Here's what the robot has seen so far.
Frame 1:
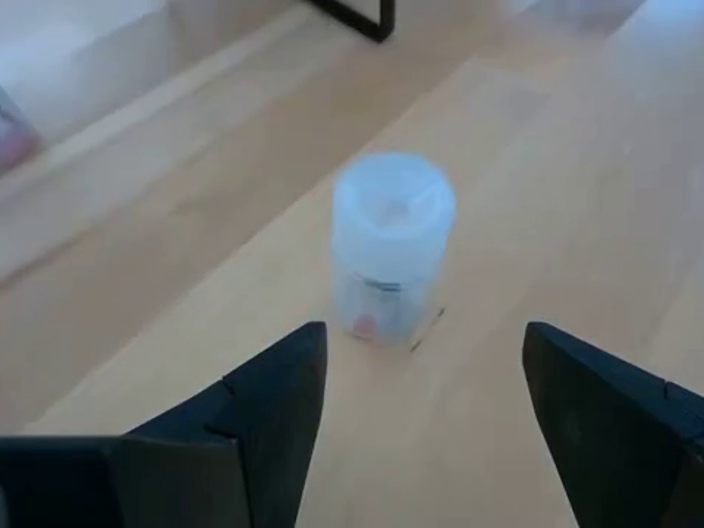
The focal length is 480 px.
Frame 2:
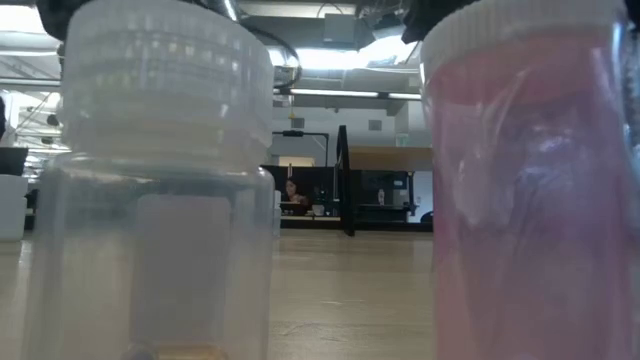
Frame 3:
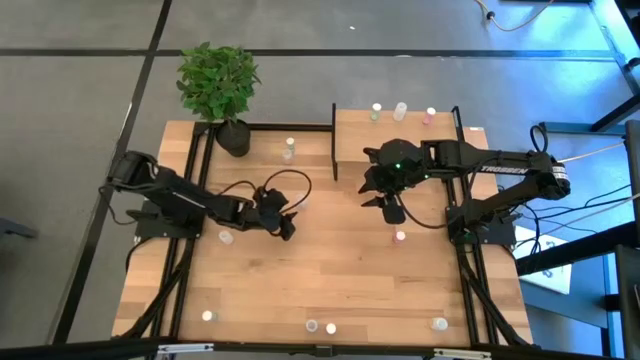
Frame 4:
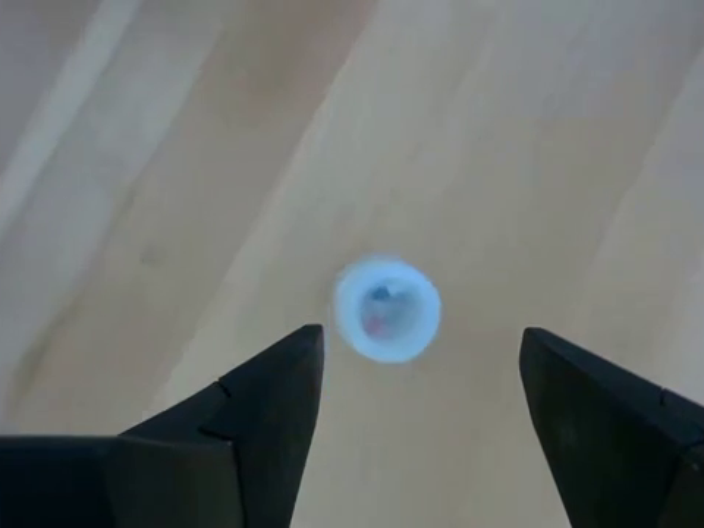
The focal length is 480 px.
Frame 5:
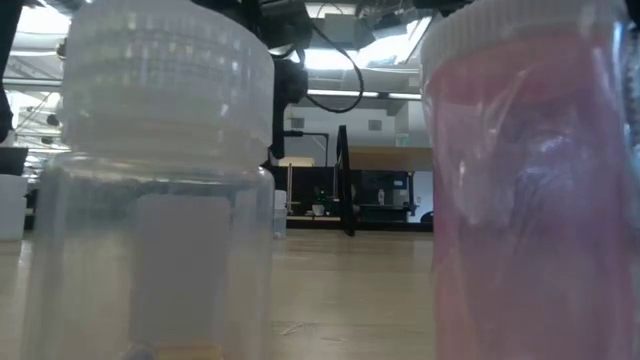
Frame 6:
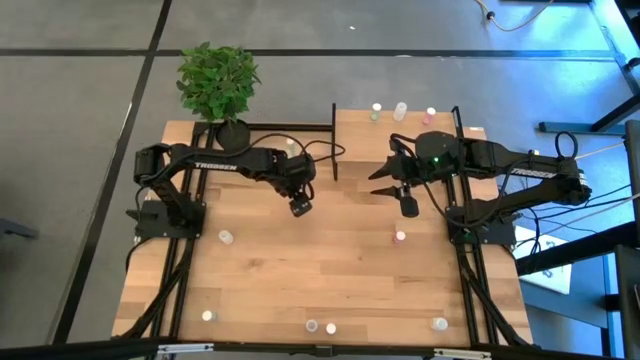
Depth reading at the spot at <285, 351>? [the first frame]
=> 9.0 centimeters
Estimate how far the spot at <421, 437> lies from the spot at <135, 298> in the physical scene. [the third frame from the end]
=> 13.5 centimeters
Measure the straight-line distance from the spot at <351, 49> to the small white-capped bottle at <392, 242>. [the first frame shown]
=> 16.6 centimeters
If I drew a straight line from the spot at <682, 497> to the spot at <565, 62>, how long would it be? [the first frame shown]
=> 24.7 centimeters
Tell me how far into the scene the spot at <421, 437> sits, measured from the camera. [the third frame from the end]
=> 20.8 centimeters
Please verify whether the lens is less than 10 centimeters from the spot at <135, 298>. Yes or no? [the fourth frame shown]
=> No
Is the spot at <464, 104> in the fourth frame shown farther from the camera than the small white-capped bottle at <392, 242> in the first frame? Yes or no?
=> Yes
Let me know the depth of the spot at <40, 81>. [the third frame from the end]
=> 19.5 centimeters
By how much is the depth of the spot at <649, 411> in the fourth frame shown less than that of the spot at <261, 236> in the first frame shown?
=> 12.5 centimeters
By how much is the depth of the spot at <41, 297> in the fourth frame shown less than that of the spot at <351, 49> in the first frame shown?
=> 5.0 centimeters
